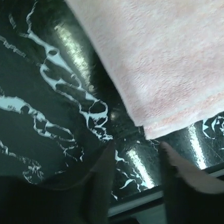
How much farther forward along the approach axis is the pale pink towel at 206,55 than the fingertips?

Around 0.062 meters

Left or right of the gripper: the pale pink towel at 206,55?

Right

